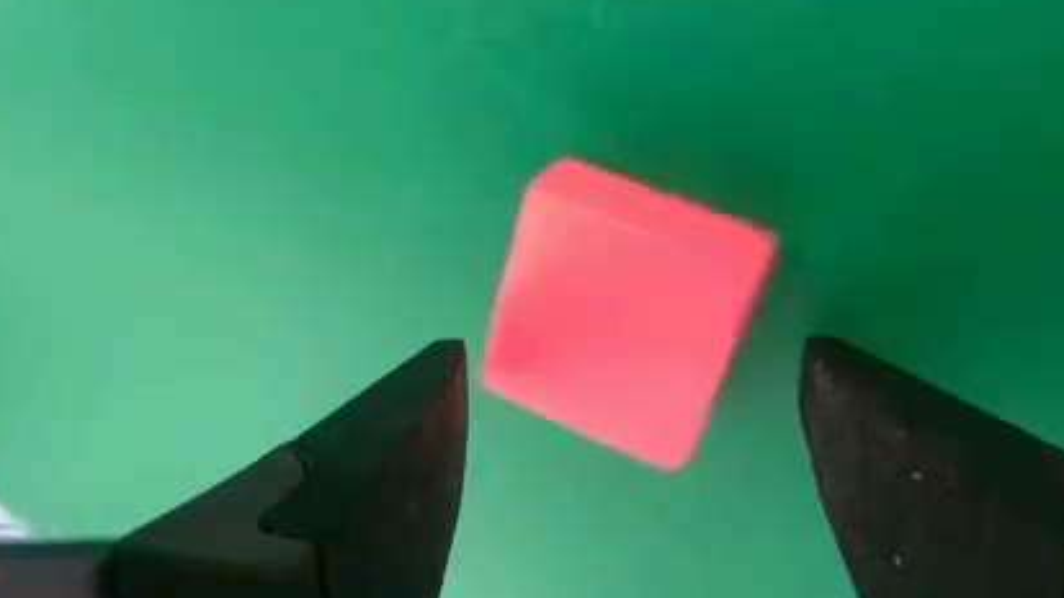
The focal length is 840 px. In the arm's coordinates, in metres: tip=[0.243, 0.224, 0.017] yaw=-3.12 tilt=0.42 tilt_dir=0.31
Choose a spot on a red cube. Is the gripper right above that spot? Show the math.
Red cube: pixel (624, 308)
Where the gripper would land: (631, 369)
Offset right in the picture ≈ 0.000 m
Offset up in the picture ≈ 0.011 m
Picture right, in the arm's axes = (cos(yaw), sin(yaw)) = (cos(-3.12), sin(-3.12)) = (-1.000, -0.022)
Picture up, in the arm's axes = (-sin(yaw), cos(yaw)) = (0.022, -1.000)
Move = offset right × picture right + offset up × picture up = 0.000 × (-1.000, -0.022) + 0.011 × (0.022, -1.000) = (0.000, -0.011) m
Target = tip + move = (0.243, 0.224) + (0.000, -0.011) = (0.243, 0.213) m
Length of the move = √(0.000² + (-0.011)²) = 0.011 m
Lined up (within 0.02 m)? 0.011 < 0.02, so yes
